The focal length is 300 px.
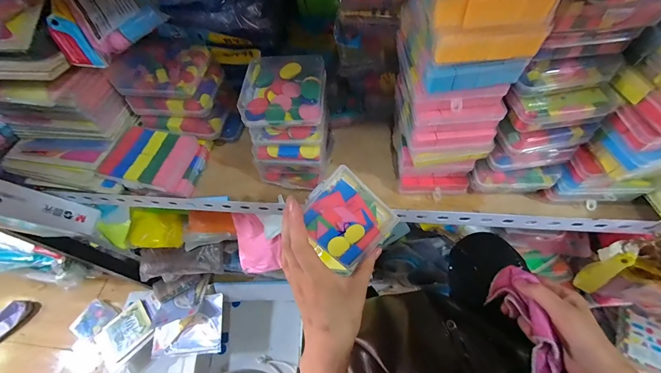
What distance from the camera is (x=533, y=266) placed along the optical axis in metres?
0.639

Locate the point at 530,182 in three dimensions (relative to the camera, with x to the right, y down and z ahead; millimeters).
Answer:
(233, -5, 346)

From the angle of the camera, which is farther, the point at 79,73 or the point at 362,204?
the point at 79,73

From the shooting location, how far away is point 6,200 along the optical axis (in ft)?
1.198

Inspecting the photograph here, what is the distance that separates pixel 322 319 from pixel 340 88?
312mm

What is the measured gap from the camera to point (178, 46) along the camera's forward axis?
423 millimetres

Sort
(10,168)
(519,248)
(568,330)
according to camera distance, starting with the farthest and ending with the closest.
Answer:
(519,248), (10,168), (568,330)

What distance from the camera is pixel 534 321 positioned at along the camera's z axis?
34.2 cm

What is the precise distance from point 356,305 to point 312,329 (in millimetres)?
51

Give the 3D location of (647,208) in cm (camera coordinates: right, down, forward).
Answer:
(37.0, 2.6, 34.8)

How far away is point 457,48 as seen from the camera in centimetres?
23.9

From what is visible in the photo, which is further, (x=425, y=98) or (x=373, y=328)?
(x=373, y=328)

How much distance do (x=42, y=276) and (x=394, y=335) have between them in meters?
0.813

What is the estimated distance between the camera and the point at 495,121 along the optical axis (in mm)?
293

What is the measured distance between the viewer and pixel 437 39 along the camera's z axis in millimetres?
236

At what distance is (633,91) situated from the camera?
10.61 inches

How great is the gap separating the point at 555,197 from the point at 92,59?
1.879 ft

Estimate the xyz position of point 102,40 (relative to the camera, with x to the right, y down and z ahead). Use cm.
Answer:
(-26.2, -16.8, 34.3)

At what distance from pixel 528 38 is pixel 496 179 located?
0.541 ft

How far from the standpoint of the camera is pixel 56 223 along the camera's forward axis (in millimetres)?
417

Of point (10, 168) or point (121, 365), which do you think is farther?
point (121, 365)

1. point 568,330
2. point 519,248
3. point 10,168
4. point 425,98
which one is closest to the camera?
point 425,98

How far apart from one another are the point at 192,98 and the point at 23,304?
40.41 inches
